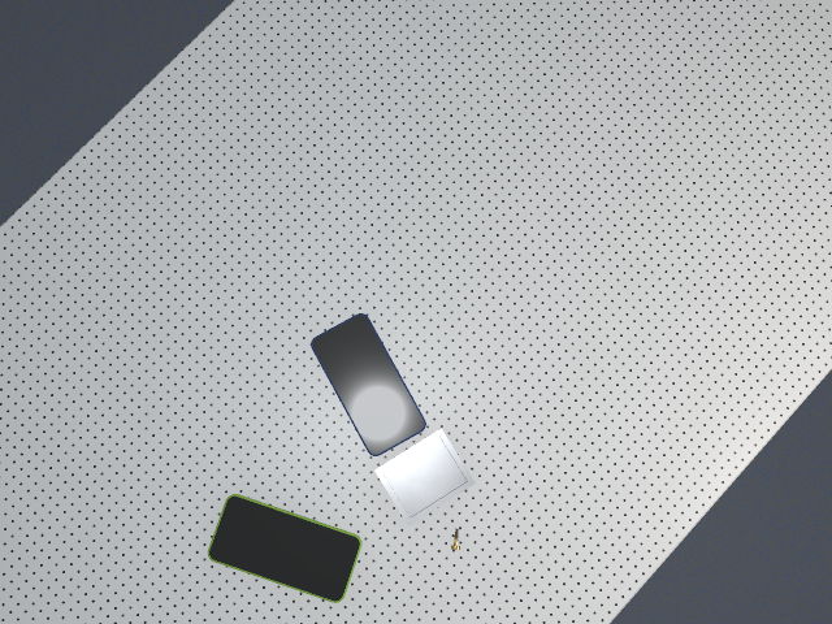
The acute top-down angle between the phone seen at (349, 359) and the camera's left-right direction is 61 degrees.
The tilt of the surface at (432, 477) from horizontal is 0 degrees.
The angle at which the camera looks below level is 82 degrees.
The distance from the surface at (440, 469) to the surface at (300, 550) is 0.166 metres.
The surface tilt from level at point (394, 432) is 0 degrees.
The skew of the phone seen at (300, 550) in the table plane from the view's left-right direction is 19 degrees.
